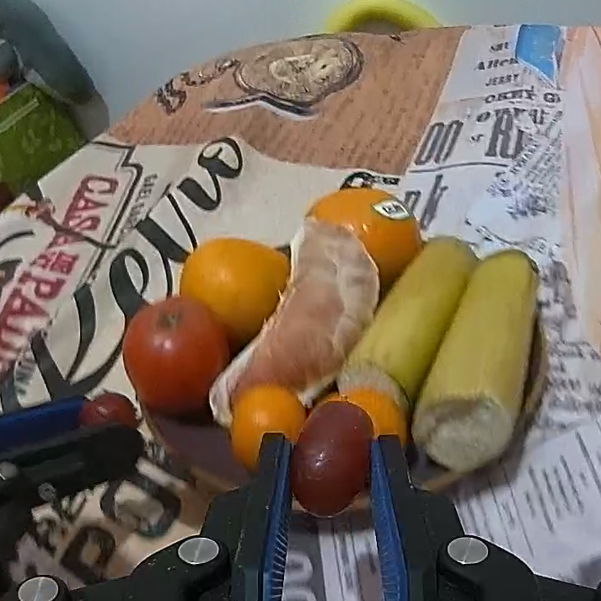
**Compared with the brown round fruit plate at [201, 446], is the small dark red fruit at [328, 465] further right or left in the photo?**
Right.

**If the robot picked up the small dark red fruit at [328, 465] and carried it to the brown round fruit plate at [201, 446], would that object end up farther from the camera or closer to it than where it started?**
Farther.

